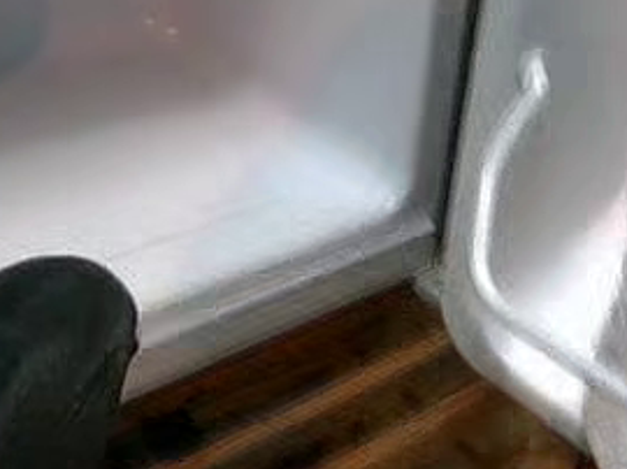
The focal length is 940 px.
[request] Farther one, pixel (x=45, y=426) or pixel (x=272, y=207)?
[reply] pixel (x=272, y=207)
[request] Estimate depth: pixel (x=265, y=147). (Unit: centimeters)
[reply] 38.4
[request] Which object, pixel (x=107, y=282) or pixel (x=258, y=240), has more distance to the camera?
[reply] pixel (x=258, y=240)
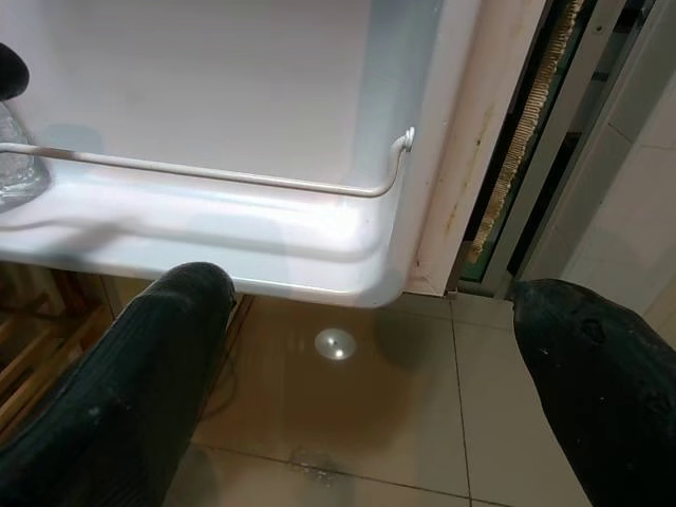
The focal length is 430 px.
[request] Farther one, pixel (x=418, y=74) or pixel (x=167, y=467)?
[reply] pixel (x=418, y=74)
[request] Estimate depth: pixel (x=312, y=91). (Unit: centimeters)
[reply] 21.8
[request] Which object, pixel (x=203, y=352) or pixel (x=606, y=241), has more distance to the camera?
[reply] pixel (x=606, y=241)
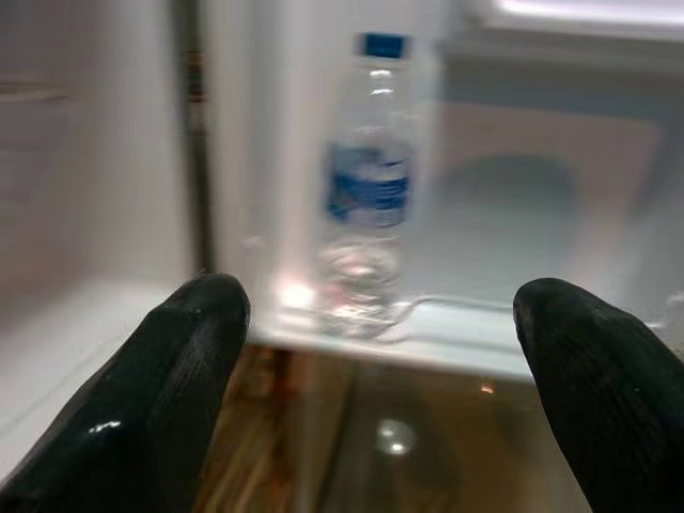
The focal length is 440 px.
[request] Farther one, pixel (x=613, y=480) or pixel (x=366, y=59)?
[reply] pixel (x=366, y=59)
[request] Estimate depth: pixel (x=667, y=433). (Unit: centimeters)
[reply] 5.7
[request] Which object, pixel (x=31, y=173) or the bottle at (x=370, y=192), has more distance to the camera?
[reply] pixel (x=31, y=173)
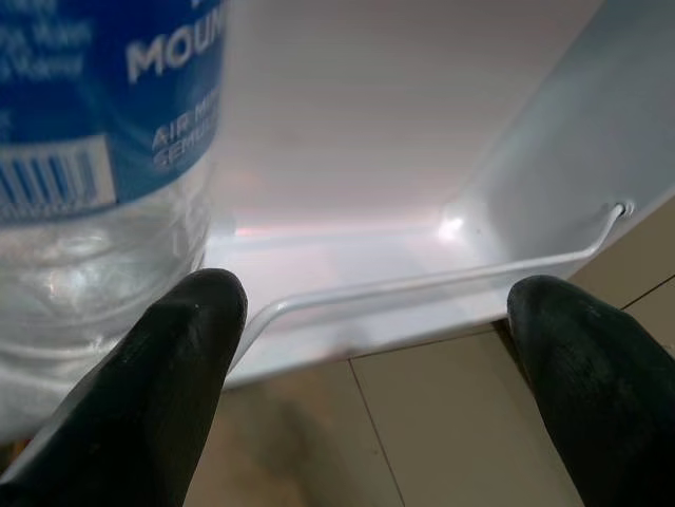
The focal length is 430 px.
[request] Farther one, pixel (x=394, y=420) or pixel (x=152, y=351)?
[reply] pixel (x=394, y=420)
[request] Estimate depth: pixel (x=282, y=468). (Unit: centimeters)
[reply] 79.4
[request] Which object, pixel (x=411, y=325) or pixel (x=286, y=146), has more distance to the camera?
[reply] pixel (x=411, y=325)
